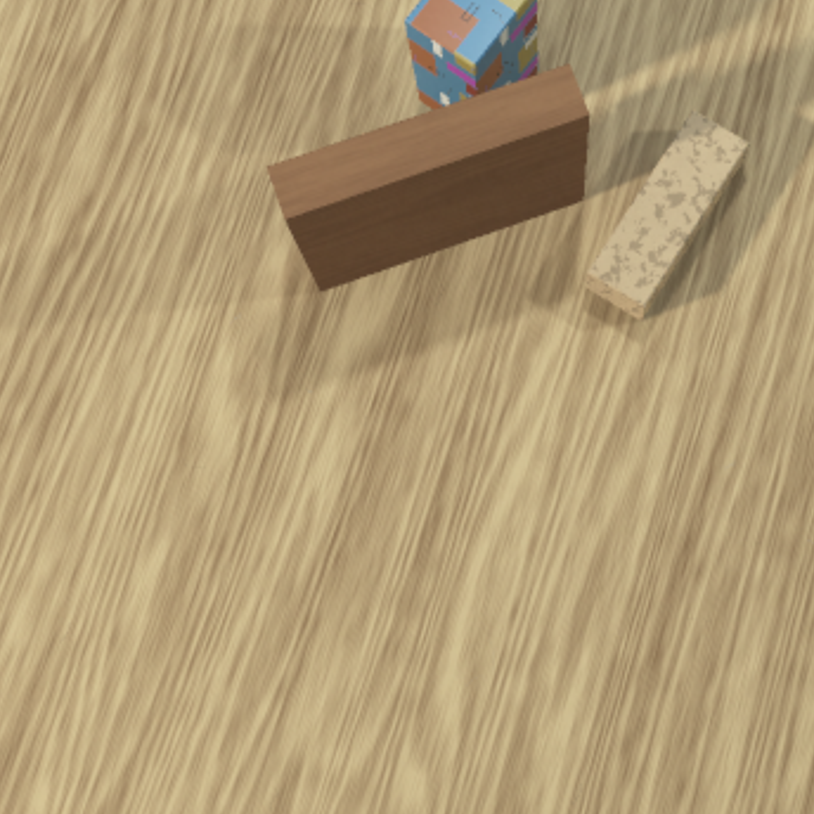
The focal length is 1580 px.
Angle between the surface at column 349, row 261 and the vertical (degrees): 0
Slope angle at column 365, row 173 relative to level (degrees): 0
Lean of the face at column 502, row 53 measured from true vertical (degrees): 1
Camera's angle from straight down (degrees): 13
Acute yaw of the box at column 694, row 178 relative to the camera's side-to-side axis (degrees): 57
